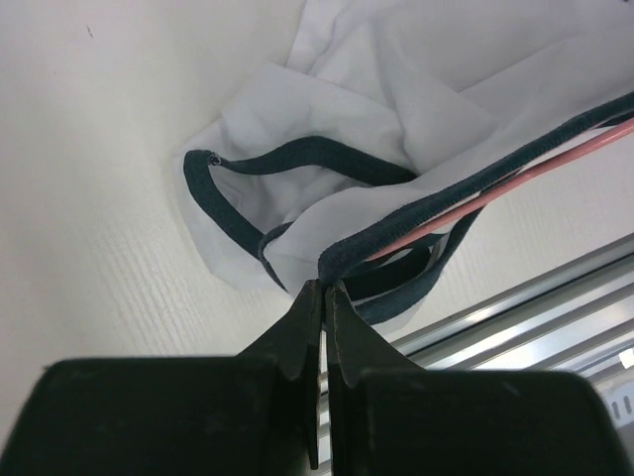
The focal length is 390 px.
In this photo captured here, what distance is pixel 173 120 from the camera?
0.832ft

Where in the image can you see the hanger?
(515,178)

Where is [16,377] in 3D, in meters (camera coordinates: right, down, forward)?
(-0.211, 0.096, 0.264)

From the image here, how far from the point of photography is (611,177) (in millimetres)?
300

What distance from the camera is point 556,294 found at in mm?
310

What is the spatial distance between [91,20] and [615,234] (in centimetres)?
40.9

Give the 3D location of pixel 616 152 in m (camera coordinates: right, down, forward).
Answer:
(0.229, -0.067, 0.297)

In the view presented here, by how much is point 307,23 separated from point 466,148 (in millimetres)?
133

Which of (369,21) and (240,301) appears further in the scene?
(240,301)

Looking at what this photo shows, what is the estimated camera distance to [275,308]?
0.280 metres

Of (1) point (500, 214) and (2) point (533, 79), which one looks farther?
(1) point (500, 214)

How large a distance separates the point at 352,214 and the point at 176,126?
149 millimetres

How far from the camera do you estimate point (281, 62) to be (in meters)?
0.257

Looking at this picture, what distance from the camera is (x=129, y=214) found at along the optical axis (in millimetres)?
259

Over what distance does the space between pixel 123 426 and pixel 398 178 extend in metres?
0.185

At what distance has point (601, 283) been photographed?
0.312 meters

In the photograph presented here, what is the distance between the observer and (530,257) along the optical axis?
0.301 meters
